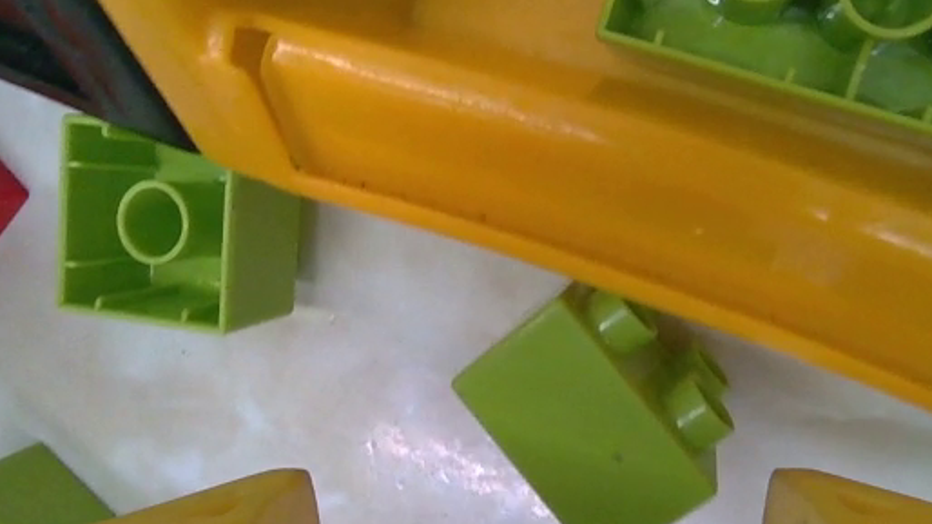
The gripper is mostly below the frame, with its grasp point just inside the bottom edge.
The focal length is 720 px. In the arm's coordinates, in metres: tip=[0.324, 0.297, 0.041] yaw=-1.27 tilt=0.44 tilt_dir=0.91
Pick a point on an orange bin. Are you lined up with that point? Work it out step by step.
Orange bin: at (555, 156)
Going straight down, the gripper lands at: (541, 505)
Offset right in the picture: about 0.006 m
Offset up in the picture: about 0.045 m
Picture right, in the arm's axes = (cos(yaw), sin(yaw)) = (cos(-1.27), sin(-1.27)) = (0.296, -0.955)
Picture up, in the arm's axes = (-sin(yaw), cos(yaw)) = (0.955, 0.296)
Move = offset right * picture right + offset up * picture up = 0.006 * (0.296, -0.955) + 0.045 * (0.955, 0.296) = (0.045, 0.008) m
New position = tip + move = (0.324, 0.297) + (0.045, 0.008) = (0.369, 0.305) m
Length of the move = sqrt(0.045^2 + 0.008^2) = 0.046 m
Lined up (within 0.02 m)? 0.046 >= 0.02, so no
